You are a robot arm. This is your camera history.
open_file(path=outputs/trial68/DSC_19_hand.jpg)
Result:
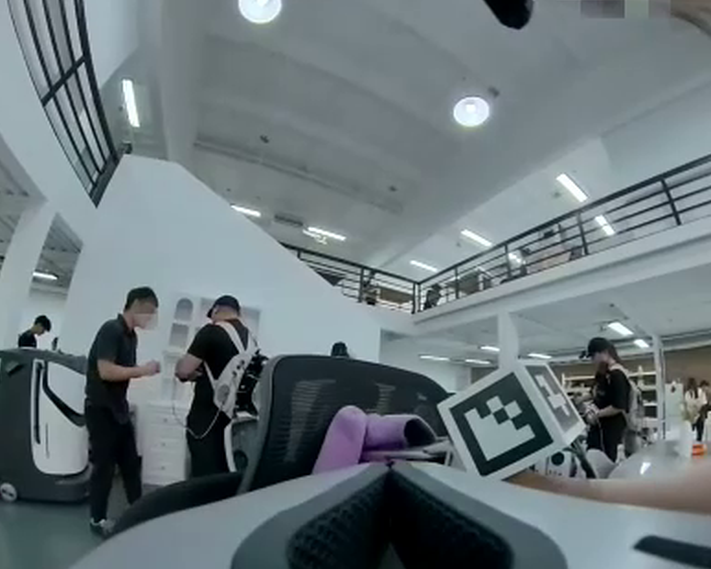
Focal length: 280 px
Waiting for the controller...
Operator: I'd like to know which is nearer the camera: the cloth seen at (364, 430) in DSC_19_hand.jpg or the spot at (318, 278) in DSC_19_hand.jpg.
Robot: the cloth seen at (364, 430) in DSC_19_hand.jpg
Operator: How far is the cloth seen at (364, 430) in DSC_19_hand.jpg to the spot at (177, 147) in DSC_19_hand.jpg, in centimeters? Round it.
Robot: 641 cm
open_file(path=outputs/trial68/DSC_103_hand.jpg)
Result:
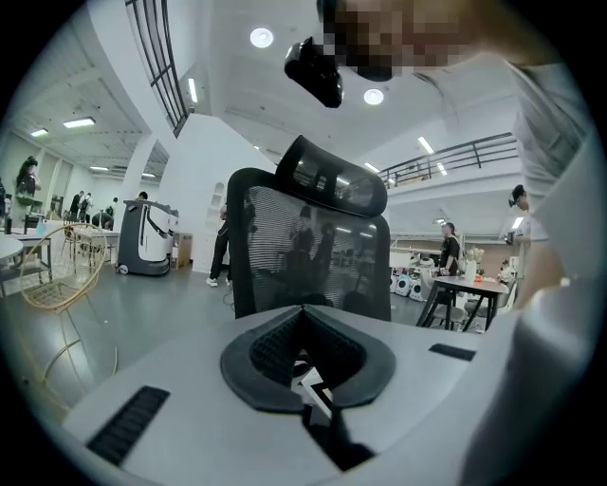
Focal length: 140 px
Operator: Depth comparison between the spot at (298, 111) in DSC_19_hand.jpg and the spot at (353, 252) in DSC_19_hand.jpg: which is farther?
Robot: the spot at (353, 252) in DSC_19_hand.jpg
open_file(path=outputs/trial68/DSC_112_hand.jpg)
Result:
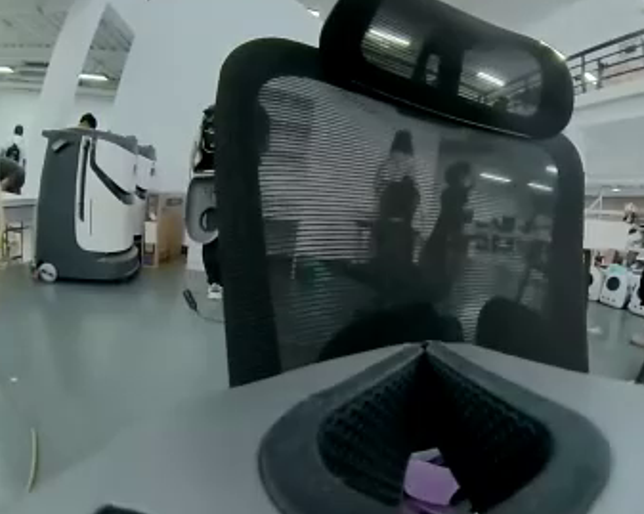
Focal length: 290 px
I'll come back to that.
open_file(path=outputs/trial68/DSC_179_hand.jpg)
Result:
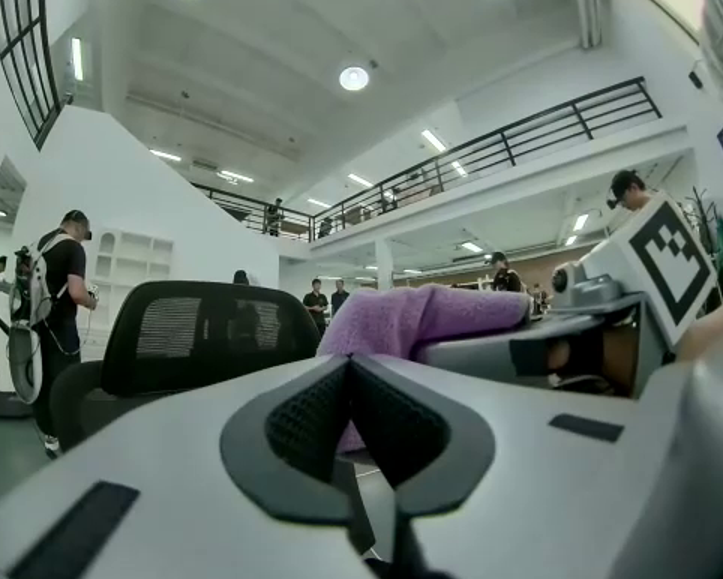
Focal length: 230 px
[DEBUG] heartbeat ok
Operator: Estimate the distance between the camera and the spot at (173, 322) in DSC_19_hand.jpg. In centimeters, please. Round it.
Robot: 260 cm
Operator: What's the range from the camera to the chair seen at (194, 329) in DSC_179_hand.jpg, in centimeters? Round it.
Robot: 28 cm
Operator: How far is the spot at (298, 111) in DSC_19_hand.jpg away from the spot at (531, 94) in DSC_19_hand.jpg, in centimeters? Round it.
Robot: 403 cm
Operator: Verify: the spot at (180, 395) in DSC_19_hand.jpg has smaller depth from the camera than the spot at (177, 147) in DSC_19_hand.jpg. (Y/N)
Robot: Y
